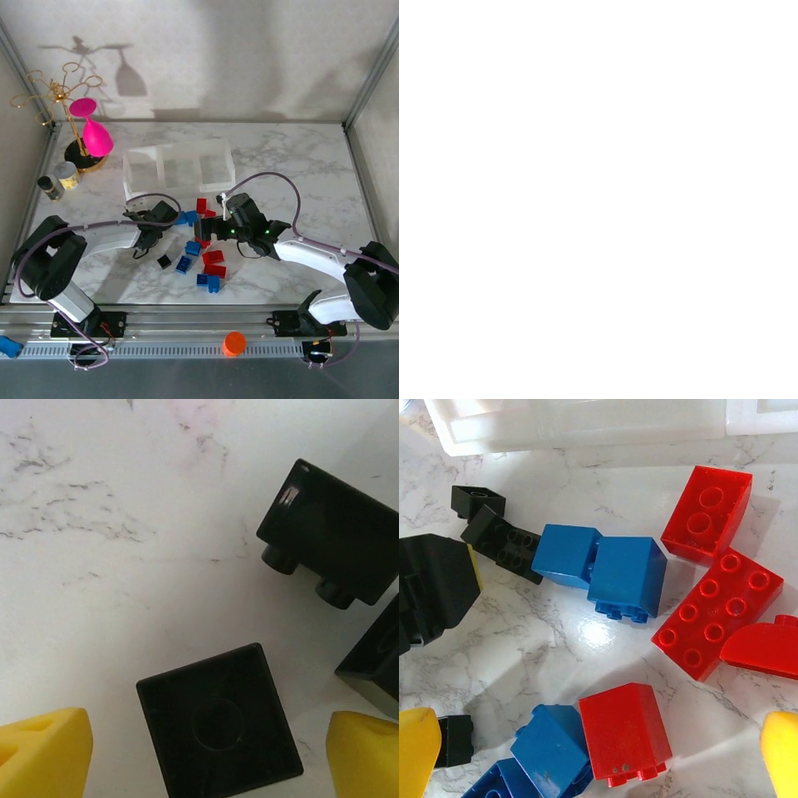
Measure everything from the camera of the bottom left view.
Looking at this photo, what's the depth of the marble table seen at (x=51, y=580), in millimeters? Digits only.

117

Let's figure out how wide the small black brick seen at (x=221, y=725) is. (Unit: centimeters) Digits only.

3.1

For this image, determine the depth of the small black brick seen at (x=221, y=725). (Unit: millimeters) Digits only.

84

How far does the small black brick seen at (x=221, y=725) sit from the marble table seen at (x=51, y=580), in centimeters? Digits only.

7.4

